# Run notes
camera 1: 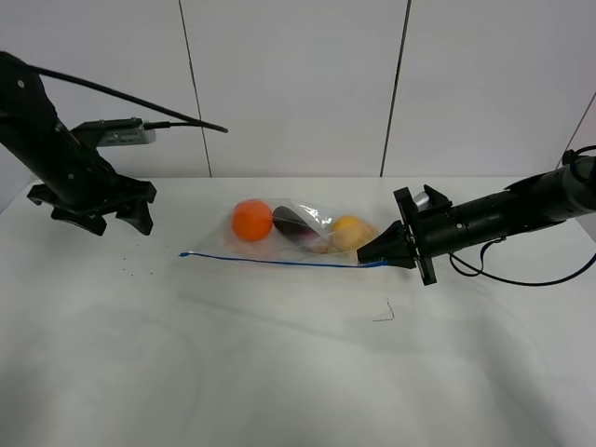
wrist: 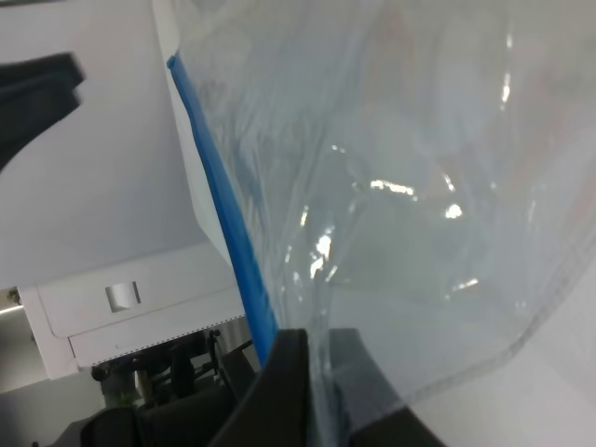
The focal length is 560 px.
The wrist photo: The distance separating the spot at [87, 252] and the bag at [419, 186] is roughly 0.790 m.
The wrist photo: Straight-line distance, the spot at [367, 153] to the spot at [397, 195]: 0.035 m.
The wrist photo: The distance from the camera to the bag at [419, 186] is 0.298 m.
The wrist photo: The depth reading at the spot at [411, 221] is 0.305 m.
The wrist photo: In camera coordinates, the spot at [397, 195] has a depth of 0.314 m.
